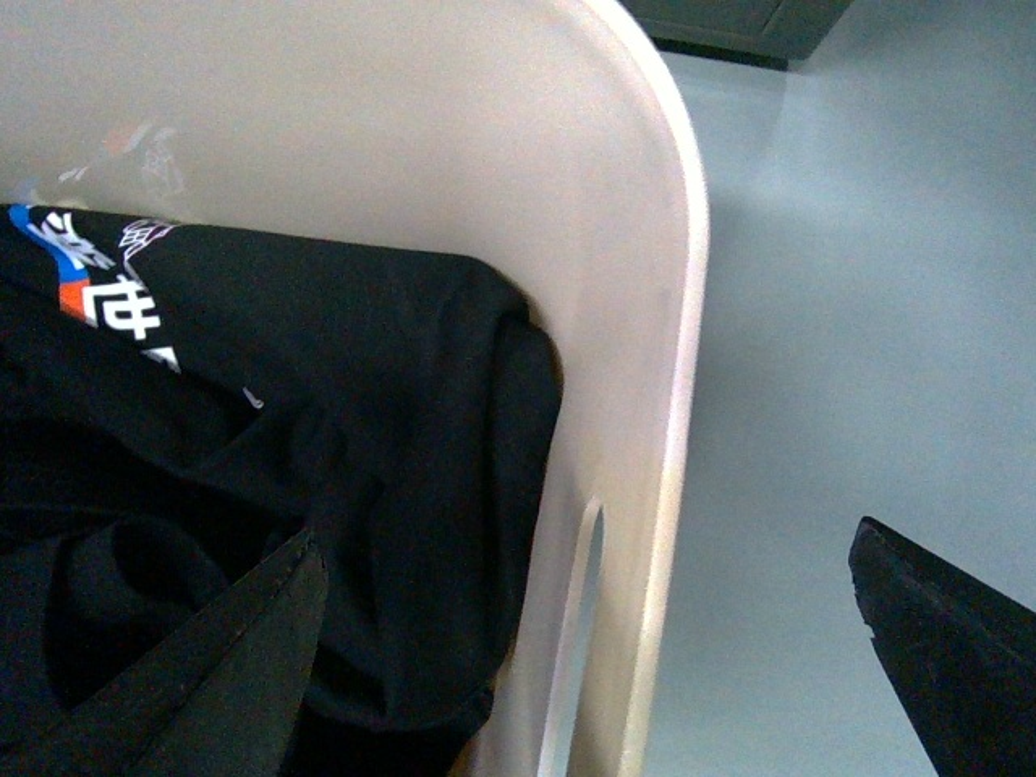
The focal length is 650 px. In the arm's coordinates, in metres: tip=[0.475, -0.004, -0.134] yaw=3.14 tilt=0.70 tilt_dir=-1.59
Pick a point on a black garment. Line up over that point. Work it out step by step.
Black garment: pixel (361, 395)
Spot straight below the gripper: (535, 526)
Offset right in the image ≈ -0.061 m
Offset up in the image ≈ 0.044 m
Image right, in the arm's axes = (cos(yaw), sin(yaw)) = (cos(3.14), sin(3.14)) = (-1.000, 0.002)
Image up, in the arm's axes = (-sin(yaw), cos(yaw)) = (-0.002, -1.000)
Move = offset right * image right + offset up * image up = -0.061 * (-1.000, 0.002) + 0.044 * (-0.002, -1.000) = (0.061, -0.044) m
Target = tip + move = (0.475, -0.004) + (0.061, -0.044) = (0.536, -0.048) m
Distance to move = sqrt(0.061^2 + (-0.044)^2) = 0.075 m
Lined up already (within 0.02 m)? 0.075 >= 0.02, so no
